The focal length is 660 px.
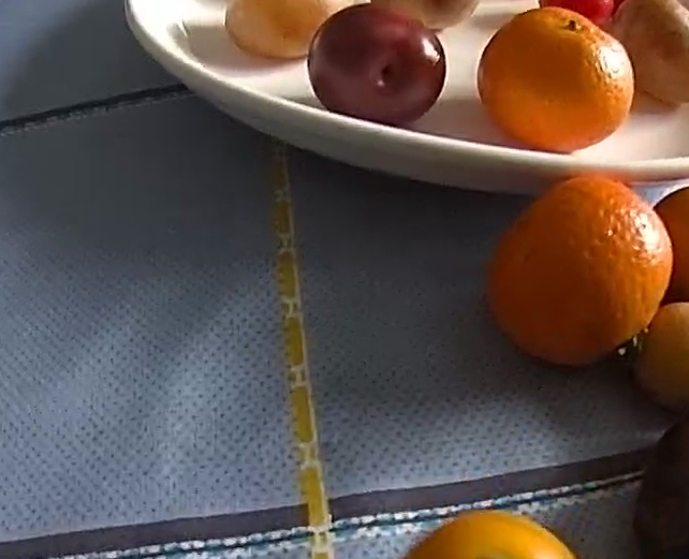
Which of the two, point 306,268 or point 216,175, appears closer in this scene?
point 306,268

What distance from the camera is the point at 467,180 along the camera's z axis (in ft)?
0.55

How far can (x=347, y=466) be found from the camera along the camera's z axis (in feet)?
0.47

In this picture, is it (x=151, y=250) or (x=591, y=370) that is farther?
(x=151, y=250)

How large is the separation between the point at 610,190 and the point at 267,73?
5.04 inches

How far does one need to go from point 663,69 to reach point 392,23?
0.339ft

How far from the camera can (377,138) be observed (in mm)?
157

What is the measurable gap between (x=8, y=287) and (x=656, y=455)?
0.18 metres

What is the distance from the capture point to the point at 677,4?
0.684 ft

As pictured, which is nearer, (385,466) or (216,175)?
(385,466)

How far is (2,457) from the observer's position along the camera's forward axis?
142mm

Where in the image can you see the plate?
(167,26)

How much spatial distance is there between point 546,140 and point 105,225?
132 millimetres

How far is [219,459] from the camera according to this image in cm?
14.4

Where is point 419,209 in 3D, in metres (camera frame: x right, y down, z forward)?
(0.022, -0.021, 0.195)

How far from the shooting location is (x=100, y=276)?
0.18 metres

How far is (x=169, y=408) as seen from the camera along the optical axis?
0.15 meters

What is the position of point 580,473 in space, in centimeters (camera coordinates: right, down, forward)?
(5.5, 4.4, 14.2)
